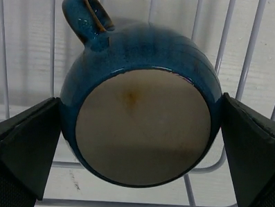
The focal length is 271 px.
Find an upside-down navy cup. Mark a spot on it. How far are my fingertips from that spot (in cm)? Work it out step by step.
Where the fingertips would meet: pixel (138, 117), depth ≈ 14.8 cm
Upside-down navy cup: pixel (143, 126), depth ≈ 12.0 cm
Forward = object depth - fingertip depth = 12.0 - 14.8 = -2.8 cm
Right of the fingertips ≈ 0.4 cm
Down from the fingertips ≈ -0.1 cm
Straight-line distance = √(forward² + right² + down²) = √((-2.8)² + 0.4² + (-0.1)²) = 2.8 cm
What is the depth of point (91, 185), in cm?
23.1
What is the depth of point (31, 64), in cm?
19.3
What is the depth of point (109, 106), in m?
0.116
